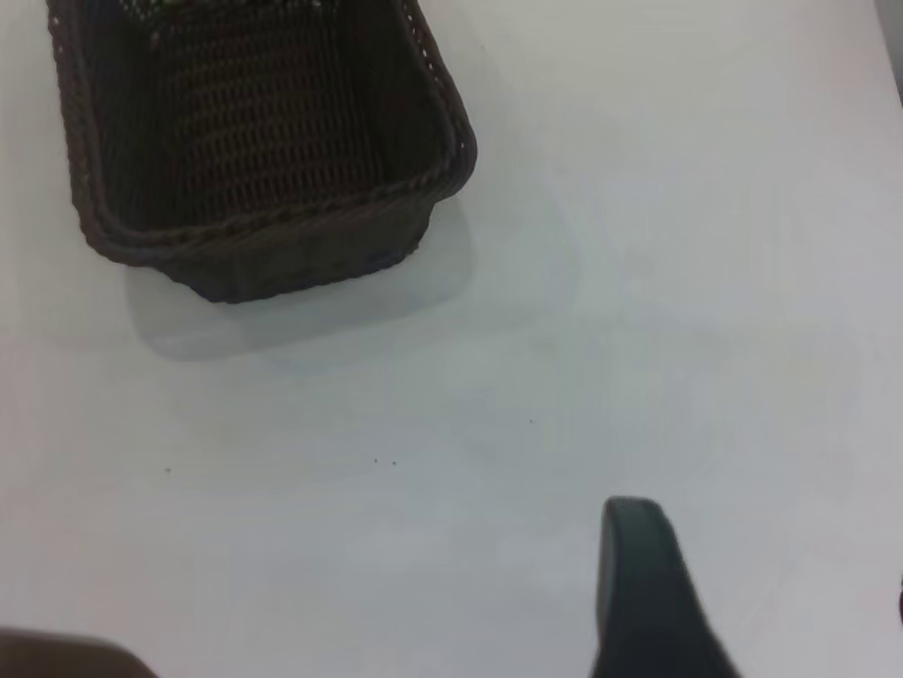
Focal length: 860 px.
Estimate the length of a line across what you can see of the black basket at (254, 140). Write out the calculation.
True size ≈ 19.8 cm
Opposite edges: (67, 151), (476, 151)
Apparent size = 476 − 67 = 409 px
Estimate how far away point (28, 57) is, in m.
0.60
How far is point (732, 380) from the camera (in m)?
0.49
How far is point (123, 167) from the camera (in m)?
0.44
